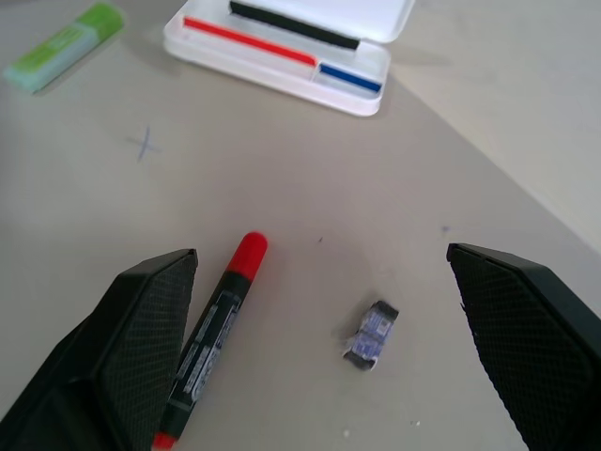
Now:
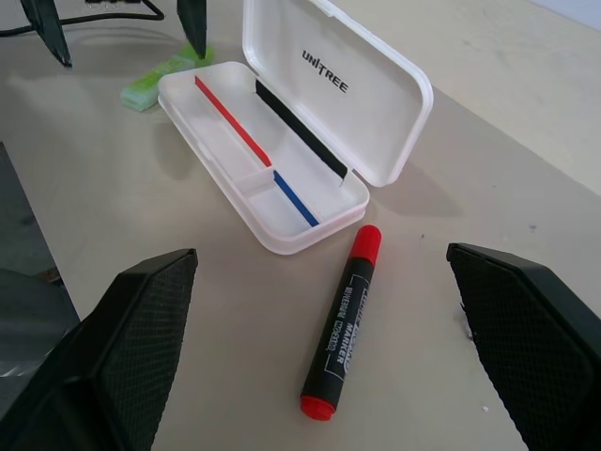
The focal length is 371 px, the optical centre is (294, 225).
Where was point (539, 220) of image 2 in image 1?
[455, 219]
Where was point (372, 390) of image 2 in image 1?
[231, 412]
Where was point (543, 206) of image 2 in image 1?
[463, 202]
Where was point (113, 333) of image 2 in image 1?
on the gripper
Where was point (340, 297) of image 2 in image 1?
[203, 317]
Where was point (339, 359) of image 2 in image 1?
[187, 387]
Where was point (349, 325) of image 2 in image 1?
[206, 350]
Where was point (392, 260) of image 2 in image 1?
[281, 268]
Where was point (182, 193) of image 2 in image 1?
[61, 193]
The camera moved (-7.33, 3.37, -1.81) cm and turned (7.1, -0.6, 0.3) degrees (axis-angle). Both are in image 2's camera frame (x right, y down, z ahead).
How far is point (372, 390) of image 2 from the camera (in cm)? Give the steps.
In image 1: (231, 412)
Lens distortion: small
Without the rotation = (231, 412) rotated by (-7.1, 0.6, -0.3) degrees = (232, 474)
Shift in x = 232 − 372 = -140 px
Pixels from centre = 232 − 294 = -62 px
Depth = (focal length × move right − pixels from centre × move ahead) ÷ shift = (371 × (-7.33) − (-62) × (-1.81)) ÷ (-140) = (-2719.43 − 112.22) ÷ (-140) = -2831.65 ÷ (-140) = 20.2 cm
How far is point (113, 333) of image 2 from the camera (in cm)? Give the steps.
In image 1: it moves with the camera, so can't triangulate
Depth by eye ≈ 6.0 cm
